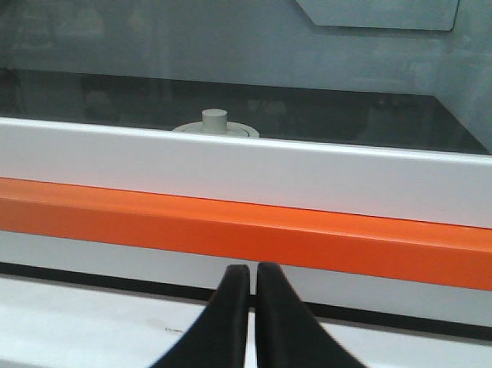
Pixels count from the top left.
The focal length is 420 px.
| fingertip-to-orange bar lateral offset (inches; use signs: + is left) | -4.3 |
| the orange bar forward offset from fingertips along the approach axis (inches) | 3.6 |
